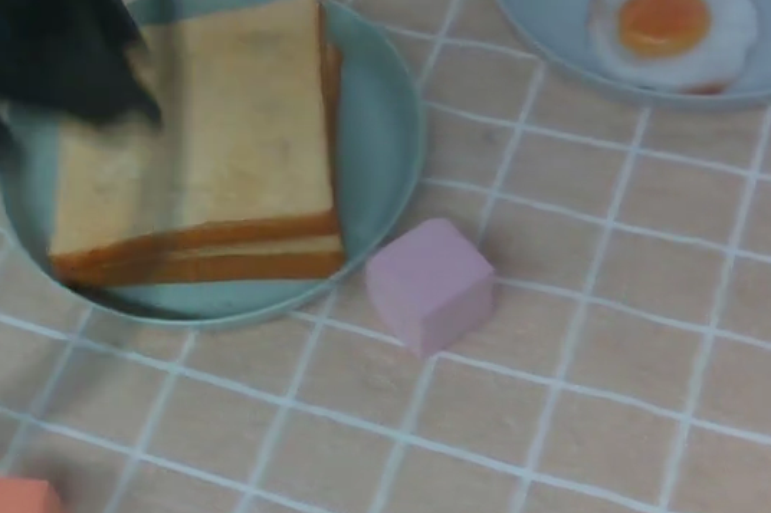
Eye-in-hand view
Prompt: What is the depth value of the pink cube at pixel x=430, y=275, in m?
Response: approx. 0.495 m

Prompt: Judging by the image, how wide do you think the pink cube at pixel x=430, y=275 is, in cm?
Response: approx. 4.4 cm

